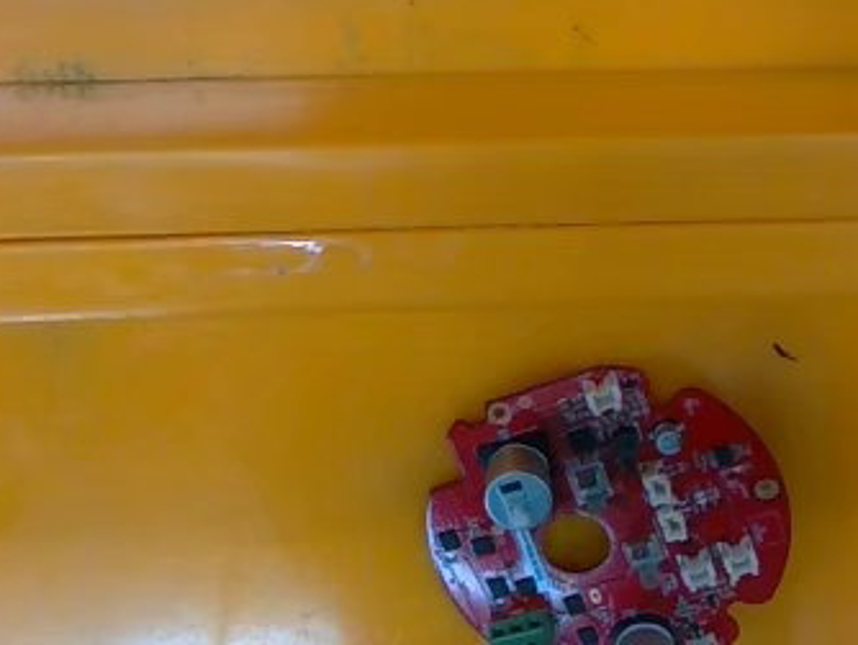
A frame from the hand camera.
To grasp the circuit board, the gripper must open about 9.2cm.
The camera sees the circuit board at a depth of 25.4cm.
